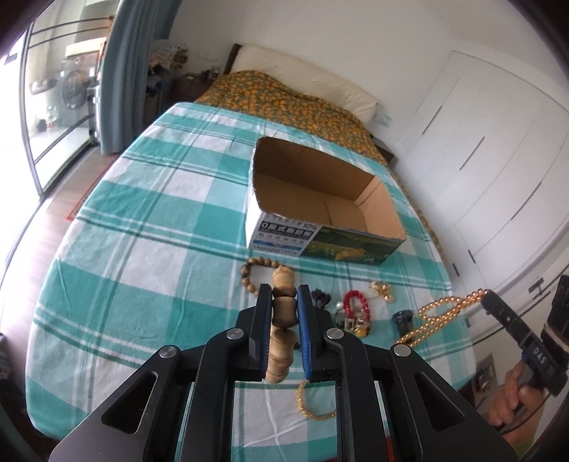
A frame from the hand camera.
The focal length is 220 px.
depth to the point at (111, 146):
1256 mm.
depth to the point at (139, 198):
303 mm.
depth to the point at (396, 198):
686 mm.
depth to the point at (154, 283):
235 mm.
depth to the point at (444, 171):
1821 mm.
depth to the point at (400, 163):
2498 mm.
